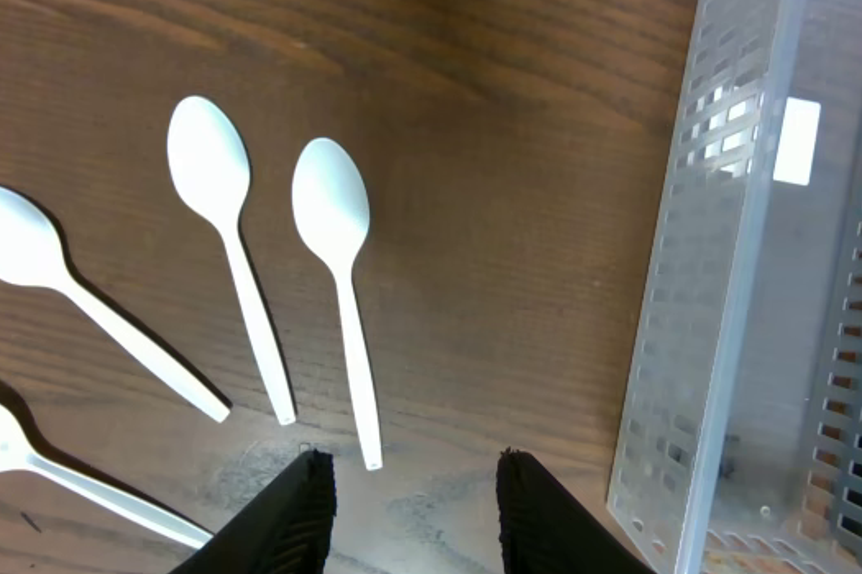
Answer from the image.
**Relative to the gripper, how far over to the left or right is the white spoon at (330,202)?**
Left by 3.9 centimetres

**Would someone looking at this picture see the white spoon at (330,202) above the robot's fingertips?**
Yes

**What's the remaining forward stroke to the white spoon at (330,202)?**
19.1 centimetres

